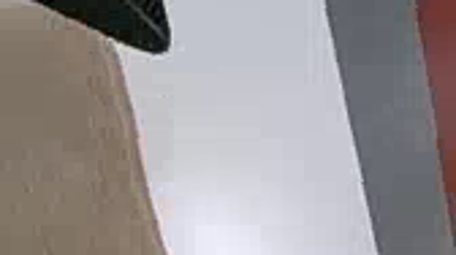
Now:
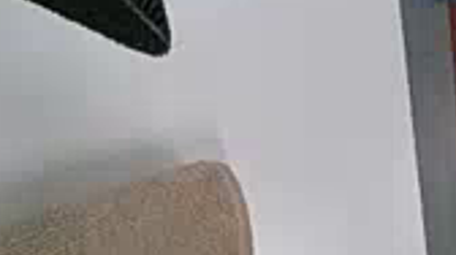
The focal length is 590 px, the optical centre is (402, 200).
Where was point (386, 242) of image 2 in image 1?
[300, 121]
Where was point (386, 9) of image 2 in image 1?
out of view
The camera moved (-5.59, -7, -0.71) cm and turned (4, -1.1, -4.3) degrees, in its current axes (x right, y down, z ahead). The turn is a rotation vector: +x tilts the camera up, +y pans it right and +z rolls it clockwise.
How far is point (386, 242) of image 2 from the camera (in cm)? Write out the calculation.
In image 1: (300, 121)
Lens distortion: small
With the camera's turn undone = (300, 121) rotated by (-4, 1.1, 4.3) degrees = (317, 156)
Shift in y = 156 - 242 = -86 px
Pixels from centre = 156 - 200 = -44 px
Depth = (focal length · move down - pixels from centre · move ahead) / shift = (590 · (-7) - (-44) · (-0.71)) / (-86) = (-4130 - 31.24) / (-86) = -4161.24 / (-86) = 48.4 cm
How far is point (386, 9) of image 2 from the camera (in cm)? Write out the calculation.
In image 1: out of view, so can't triangulate
Depth ≈ 46.3 cm
